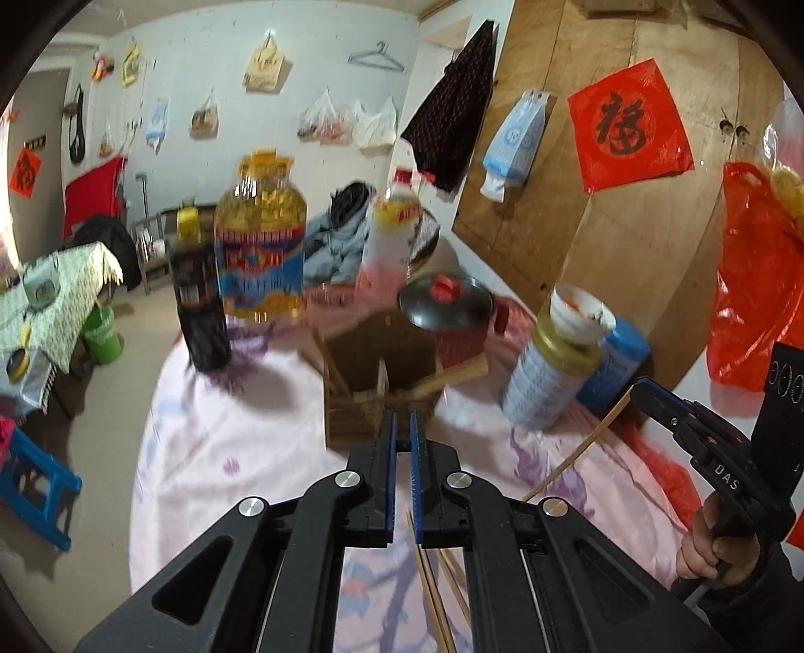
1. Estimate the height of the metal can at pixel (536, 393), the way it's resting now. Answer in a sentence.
As it sits, the metal can at pixel (536, 393) is 12.5 centimeters tall.
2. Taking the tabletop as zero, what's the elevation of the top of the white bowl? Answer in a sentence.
The top of the white bowl is 23.0 centimeters above the tabletop.
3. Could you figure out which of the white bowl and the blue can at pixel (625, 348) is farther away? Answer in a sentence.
In terms of distance to the camera, between the white bowl and the blue can at pixel (625, 348) the larger belongs to the blue can.
